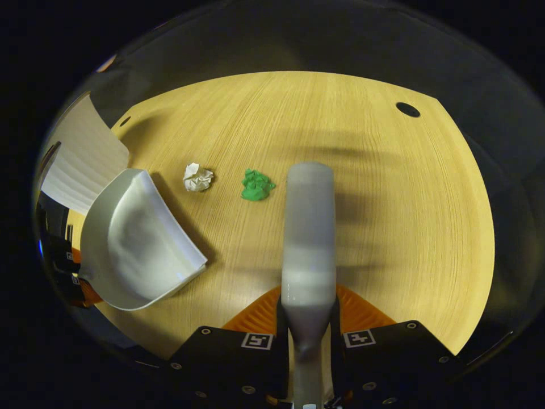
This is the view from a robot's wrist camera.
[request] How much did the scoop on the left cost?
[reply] The photo gives no way to tell what it cost.
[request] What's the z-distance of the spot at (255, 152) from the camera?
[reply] approximately 22.3 cm
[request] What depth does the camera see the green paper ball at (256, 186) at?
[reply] approximately 19.1 cm
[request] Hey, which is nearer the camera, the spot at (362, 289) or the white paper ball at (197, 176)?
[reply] the spot at (362, 289)
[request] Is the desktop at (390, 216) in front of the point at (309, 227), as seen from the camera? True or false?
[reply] false
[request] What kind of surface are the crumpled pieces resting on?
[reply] They are resting on a light, wood-grained tabletop.
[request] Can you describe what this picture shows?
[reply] A robot gripper with black and orange fingers holds a long pale grey object over a light wooden table. A crumpled white piece and a crumpled green piece lie on the table, and a pale grey dustpan-like scoop is on the left. The view is a wide fisheye one with dark edges.
